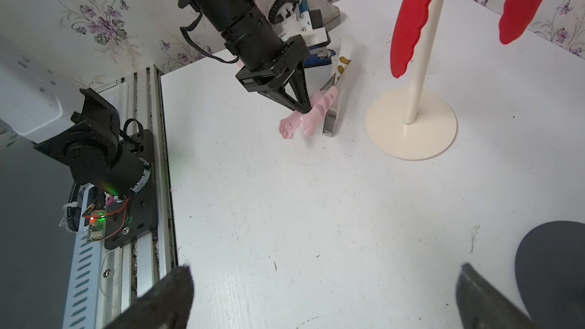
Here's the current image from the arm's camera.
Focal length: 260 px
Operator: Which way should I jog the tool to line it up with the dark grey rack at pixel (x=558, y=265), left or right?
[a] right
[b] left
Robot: a
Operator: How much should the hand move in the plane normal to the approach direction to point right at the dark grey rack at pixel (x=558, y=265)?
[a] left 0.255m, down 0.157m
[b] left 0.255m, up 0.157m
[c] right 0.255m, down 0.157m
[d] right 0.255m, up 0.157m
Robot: c
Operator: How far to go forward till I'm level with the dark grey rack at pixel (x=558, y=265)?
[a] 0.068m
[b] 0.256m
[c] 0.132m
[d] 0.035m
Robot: c
